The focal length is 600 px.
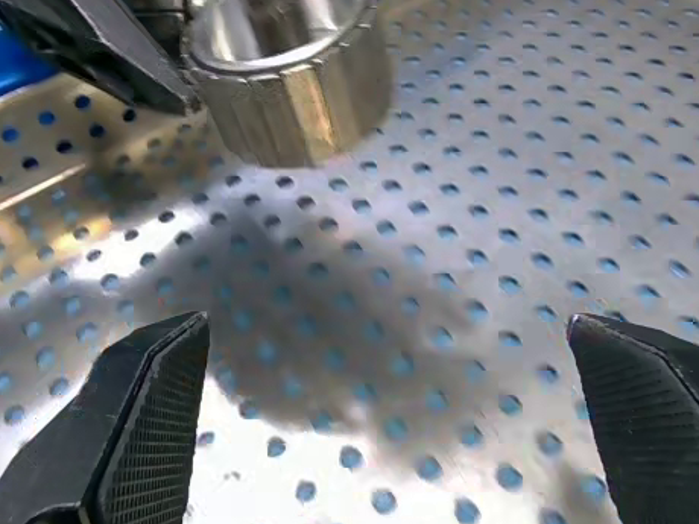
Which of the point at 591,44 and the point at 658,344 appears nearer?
the point at 658,344

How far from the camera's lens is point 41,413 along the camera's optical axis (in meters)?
0.17

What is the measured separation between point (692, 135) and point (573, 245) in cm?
7.7

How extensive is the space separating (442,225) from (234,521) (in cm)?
11.9

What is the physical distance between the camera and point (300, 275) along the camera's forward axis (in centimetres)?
20.0

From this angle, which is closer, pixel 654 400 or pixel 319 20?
pixel 654 400

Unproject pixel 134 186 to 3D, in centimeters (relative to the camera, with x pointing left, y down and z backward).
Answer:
(8.5, -3.0, -23.1)

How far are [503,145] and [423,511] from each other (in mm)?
145

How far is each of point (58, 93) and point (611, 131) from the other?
8.45 inches

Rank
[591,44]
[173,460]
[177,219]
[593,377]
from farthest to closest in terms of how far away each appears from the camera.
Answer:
[591,44] > [177,219] > [593,377] > [173,460]

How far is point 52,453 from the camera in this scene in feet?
0.20

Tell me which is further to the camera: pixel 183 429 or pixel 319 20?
pixel 319 20

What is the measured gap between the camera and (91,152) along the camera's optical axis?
0.783ft

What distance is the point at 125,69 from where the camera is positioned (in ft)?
0.37

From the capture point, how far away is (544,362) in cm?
17.6

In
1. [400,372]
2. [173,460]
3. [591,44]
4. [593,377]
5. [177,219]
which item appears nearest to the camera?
[173,460]

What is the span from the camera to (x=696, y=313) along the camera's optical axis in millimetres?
184

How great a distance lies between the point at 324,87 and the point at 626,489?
77 mm

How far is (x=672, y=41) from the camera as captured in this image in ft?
0.90

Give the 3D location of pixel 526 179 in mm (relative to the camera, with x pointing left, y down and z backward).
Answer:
(-65, -30, -224)

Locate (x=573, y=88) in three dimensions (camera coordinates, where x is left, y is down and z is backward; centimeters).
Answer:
(-9.4, -7.3, -25.6)

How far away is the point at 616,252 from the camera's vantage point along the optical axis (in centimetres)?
20.0
